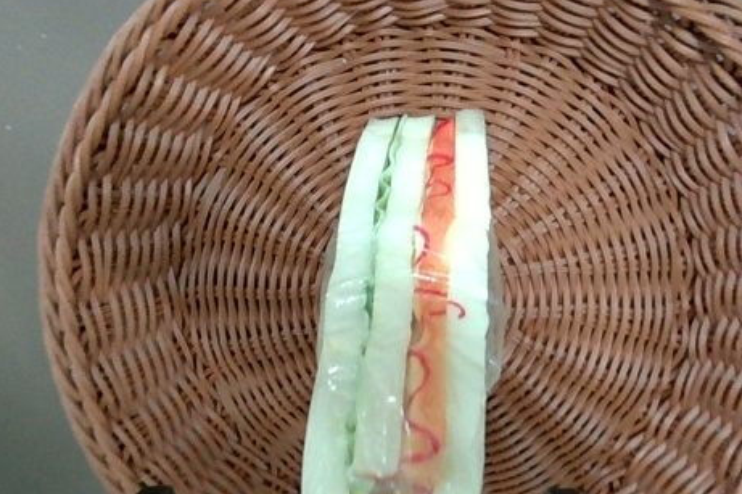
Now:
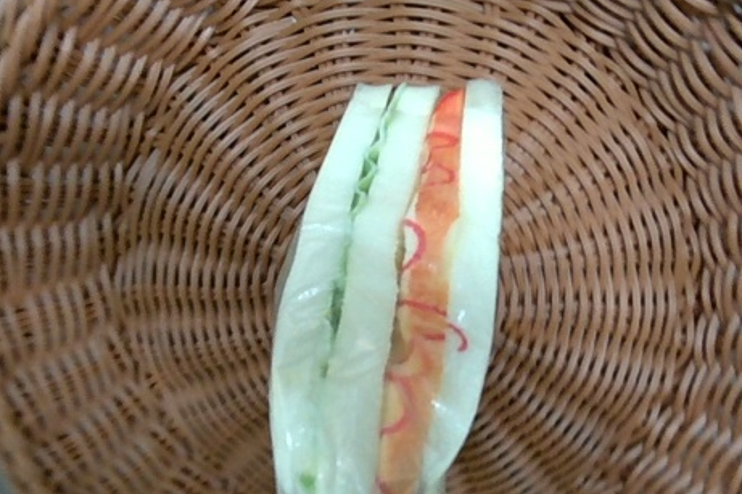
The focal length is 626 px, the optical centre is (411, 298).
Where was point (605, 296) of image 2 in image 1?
[610, 300]
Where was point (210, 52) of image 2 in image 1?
[271, 86]
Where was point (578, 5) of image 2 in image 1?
[587, 51]
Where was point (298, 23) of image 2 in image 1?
[348, 63]
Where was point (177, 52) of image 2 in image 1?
[245, 86]
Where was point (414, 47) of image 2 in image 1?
[447, 84]
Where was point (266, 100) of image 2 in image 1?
[319, 128]
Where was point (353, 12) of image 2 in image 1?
[395, 54]
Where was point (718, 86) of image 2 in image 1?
[705, 120]
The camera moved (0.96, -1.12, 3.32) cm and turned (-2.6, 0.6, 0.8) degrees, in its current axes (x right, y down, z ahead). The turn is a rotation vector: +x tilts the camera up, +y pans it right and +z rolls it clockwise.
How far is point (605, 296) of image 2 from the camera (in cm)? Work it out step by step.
In image 1: (610, 300)
Lens distortion: small
With the camera's turn undone = (610, 300) rotated by (2.6, -0.6, -0.8) degrees = (603, 269)
Parallax in y = 269 - 296 = -27 px
Pixels from centre = 269 - 298 = -29 px
Depth = (focal length * move down - pixels from centre * move ahead) / parallax = (626 * (-1.12) - (-29) * 3.32) / (-27) = (-701.12 - (-96.28)) / (-27) = -604.84 / (-27) = 22.4 cm
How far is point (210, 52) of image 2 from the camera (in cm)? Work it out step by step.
In image 1: (271, 86)
Lens distortion: small
With the camera's turn undone = (271, 86) rotated by (2.6, -0.6, -0.8) degrees = (259, 55)
Parallax in x = 259 - 210 = 49 px
Pixels from centre = 259 - 411 = -152 px
Depth = (focal length * move right - pixels from centre * move ahead) / parallax = (626 * 0.96 - (-152) * 3.32) / 49 = (600.96 - (-504.64)) / 49 = 1105.6 / 49 = 22.6 cm
